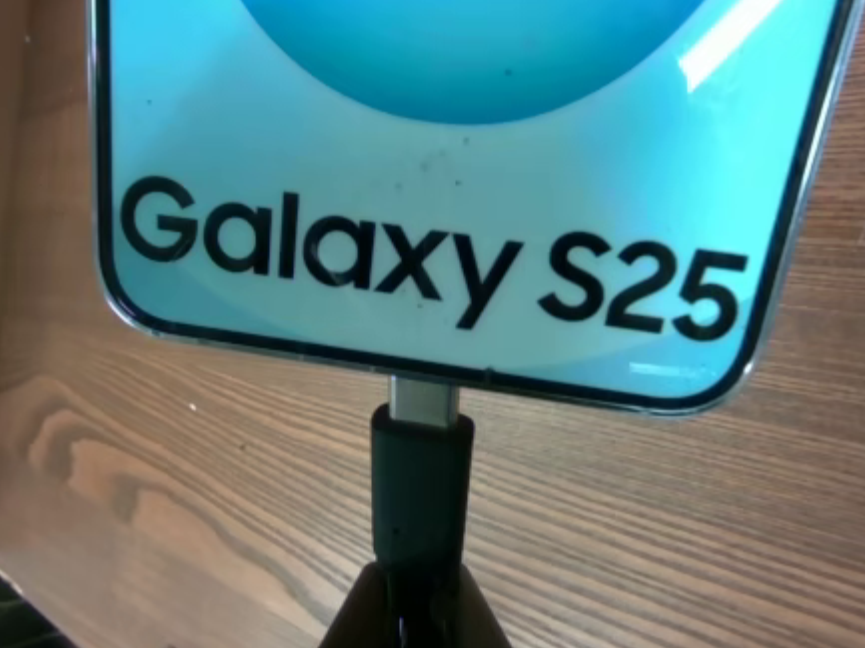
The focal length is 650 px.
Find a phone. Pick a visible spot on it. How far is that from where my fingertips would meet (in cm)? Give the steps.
Where the fingertips would meet: pixel (416, 592), depth: about 9.5 cm
Phone: pixel (460, 189), depth: about 6.1 cm
Ahead = object depth - fingertip depth = 6.1 - 9.5 = -3.4 cm
Right of the fingertips: about 0.4 cm
Down from the fingertips: about -5.0 cm
Distance = sqrt(ahead^2 + right^2 + down^2) = sqrt((-3.4)^2 + 0.4^2 + (-5.0)^2) = 6.1 cm
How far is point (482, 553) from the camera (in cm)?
33.7
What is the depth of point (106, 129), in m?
0.066
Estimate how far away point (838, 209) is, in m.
0.246
